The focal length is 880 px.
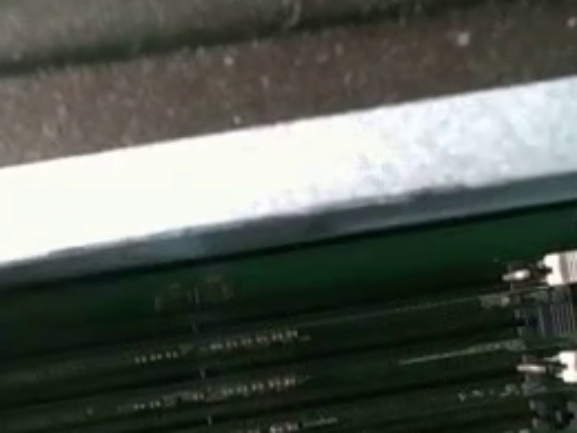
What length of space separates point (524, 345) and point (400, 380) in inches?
1.12

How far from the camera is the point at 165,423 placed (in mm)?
190

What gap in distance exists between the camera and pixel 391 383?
0.192m

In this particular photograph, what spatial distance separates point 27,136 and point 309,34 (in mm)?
16

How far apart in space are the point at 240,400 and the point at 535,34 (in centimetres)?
15.2

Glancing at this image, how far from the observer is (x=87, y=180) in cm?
4.8

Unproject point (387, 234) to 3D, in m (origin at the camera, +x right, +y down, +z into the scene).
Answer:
(0.022, 0.004, 0.197)

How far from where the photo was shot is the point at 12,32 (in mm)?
48

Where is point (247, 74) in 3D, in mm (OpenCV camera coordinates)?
(-2, -8, 49)

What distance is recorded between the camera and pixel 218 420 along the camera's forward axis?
0.190 m

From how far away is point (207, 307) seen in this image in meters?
0.194

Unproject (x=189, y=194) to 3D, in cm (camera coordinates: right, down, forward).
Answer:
(-0.5, -0.1, 4.8)

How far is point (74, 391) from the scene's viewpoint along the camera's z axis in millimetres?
191

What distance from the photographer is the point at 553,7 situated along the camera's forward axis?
0.050 metres

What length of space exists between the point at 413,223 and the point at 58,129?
0.498 feet

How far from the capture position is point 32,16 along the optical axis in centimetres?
4.8
